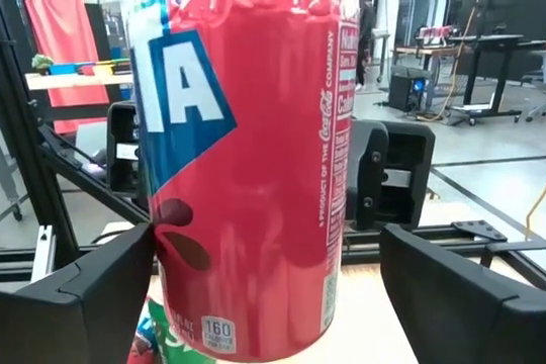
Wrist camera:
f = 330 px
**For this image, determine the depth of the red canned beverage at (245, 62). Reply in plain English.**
The red canned beverage sits 7.3 centimeters from the camera.

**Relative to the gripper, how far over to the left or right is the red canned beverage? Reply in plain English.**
The horizontal offset in the image from the tool tip to the red canned beverage is 0.9 centimeters to the left.

